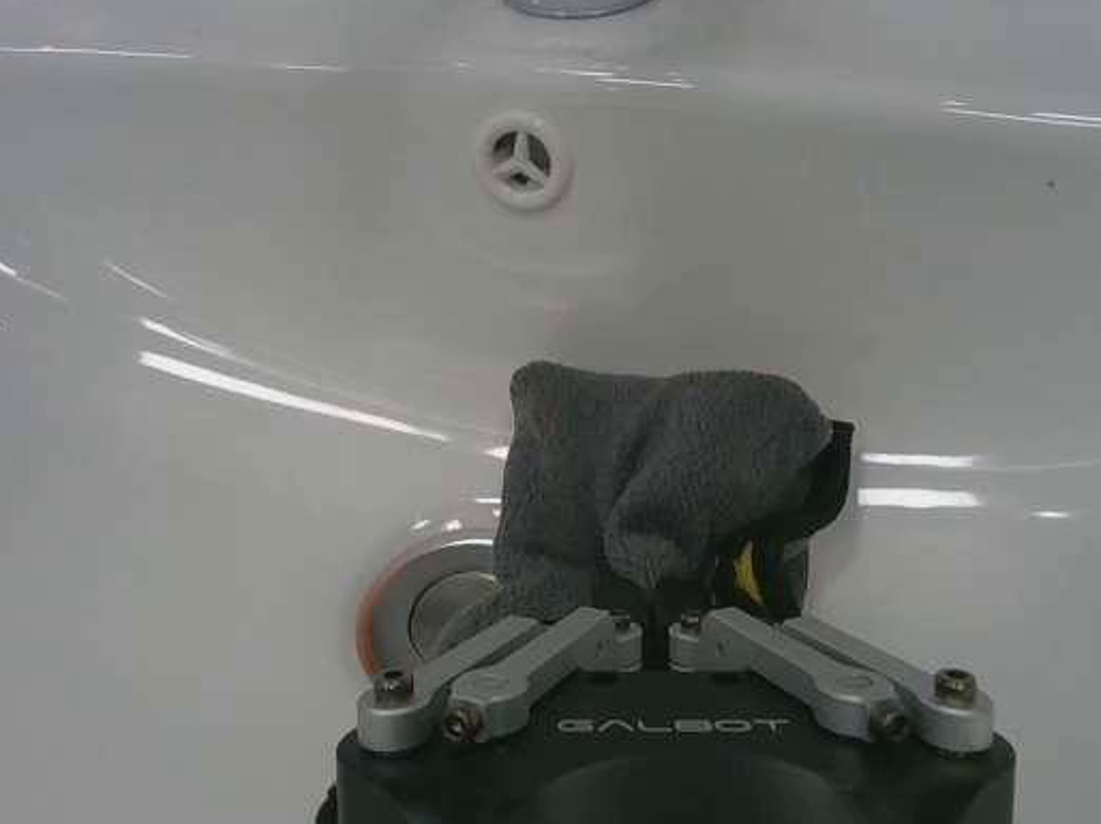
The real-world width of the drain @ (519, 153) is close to 1.0 in.
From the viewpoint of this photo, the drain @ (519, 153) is 9.1 in away.
